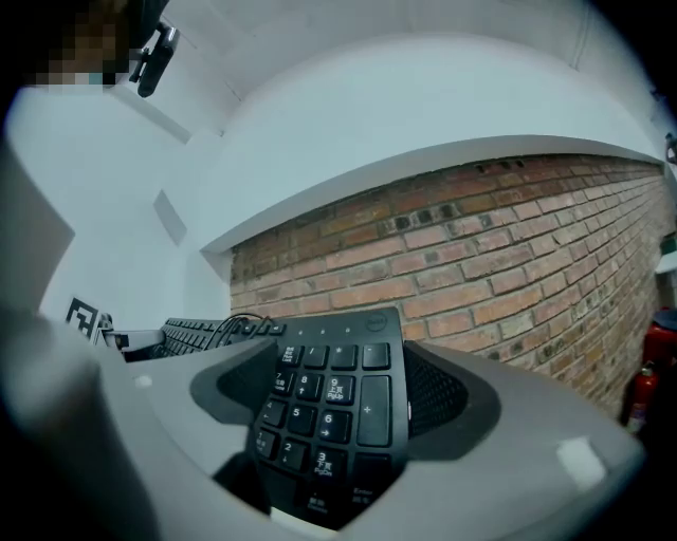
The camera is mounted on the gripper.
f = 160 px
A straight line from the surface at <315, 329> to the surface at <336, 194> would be 40.3 centimetres long.
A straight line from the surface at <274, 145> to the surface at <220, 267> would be 53.7 centimetres long.
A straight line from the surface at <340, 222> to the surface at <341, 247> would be 8.5 centimetres long.
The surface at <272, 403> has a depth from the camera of 7.6 centimetres.
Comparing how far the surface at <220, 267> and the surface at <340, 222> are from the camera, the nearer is the surface at <340, 222>.
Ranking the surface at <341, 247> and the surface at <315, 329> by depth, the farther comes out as the surface at <341, 247>.
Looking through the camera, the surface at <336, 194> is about 42.7 centimetres away.
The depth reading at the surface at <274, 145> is 42.0 centimetres.
